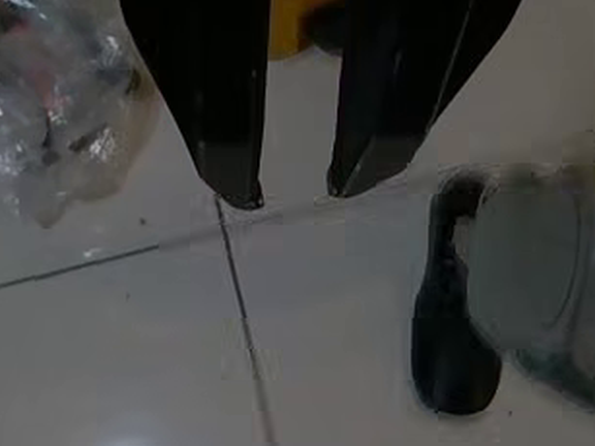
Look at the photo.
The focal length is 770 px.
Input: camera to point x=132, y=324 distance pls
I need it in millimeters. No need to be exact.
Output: Approximately 598 mm.
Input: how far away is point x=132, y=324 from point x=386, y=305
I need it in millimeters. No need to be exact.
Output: About 201 mm, straight-line.
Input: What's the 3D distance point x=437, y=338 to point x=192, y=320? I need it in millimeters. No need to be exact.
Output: Roughly 188 mm in a straight line.
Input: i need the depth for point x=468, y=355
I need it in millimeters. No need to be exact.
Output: That's 586 mm.
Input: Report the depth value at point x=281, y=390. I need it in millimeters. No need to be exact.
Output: Point x=281, y=390 sits about 592 mm away.
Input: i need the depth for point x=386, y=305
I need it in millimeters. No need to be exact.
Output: The camera is 617 mm from point x=386, y=305.
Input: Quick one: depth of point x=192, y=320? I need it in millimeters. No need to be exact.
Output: It's roughly 602 mm from the lens.
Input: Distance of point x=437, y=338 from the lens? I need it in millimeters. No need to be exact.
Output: The camera is 590 mm from point x=437, y=338.
